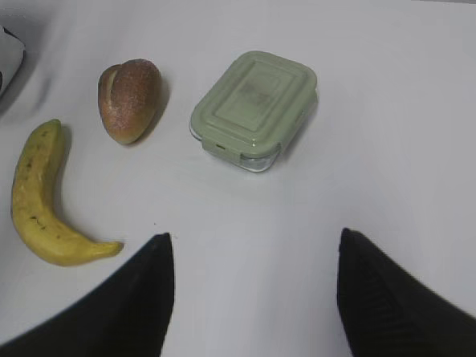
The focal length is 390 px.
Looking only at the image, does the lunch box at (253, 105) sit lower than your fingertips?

no

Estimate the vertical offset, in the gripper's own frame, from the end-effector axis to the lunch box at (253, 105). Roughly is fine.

3cm down

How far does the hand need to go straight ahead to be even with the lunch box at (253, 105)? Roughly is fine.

31cm

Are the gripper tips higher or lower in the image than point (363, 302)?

higher

